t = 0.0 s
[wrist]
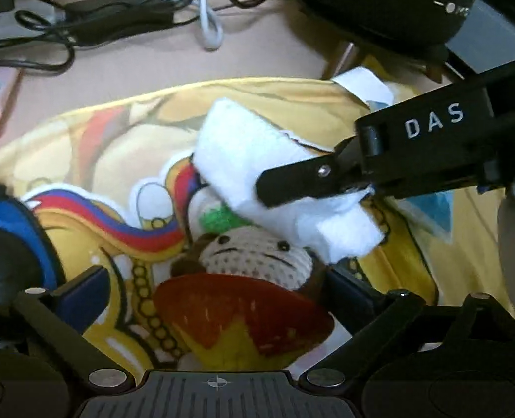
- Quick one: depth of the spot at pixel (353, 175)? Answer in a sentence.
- Its depth is about 13.9 cm.
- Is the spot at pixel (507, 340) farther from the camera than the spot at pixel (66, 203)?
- no
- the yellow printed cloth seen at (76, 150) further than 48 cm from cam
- no
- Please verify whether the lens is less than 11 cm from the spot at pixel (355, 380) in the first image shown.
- yes
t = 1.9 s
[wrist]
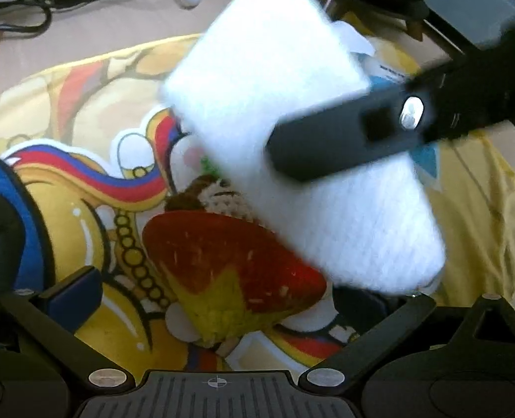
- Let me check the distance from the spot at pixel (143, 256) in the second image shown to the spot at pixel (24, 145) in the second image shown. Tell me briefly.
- Approximately 10.9 cm.
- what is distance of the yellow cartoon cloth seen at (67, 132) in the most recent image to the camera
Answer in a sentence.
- I'd estimate 20.9 cm.
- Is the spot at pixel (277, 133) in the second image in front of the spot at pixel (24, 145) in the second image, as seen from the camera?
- yes
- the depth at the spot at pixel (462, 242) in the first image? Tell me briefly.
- 26.6 cm.
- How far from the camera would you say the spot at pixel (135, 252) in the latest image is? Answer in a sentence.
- That's 18.0 cm.
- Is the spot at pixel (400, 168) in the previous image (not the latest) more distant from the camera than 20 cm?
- no
